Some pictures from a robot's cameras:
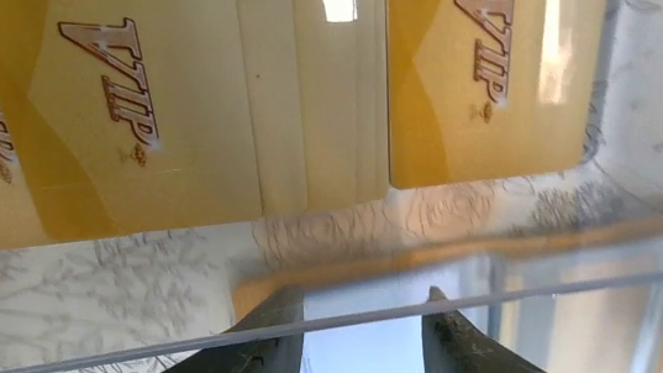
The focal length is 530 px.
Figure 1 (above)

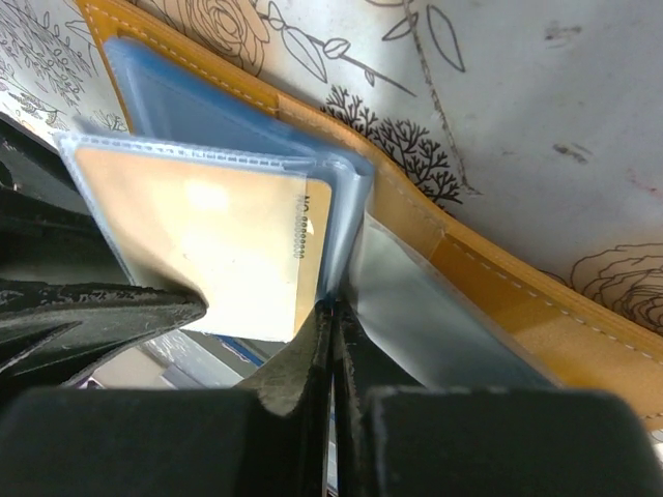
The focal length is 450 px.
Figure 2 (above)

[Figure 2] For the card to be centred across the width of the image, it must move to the right.
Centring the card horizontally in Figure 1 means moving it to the right.
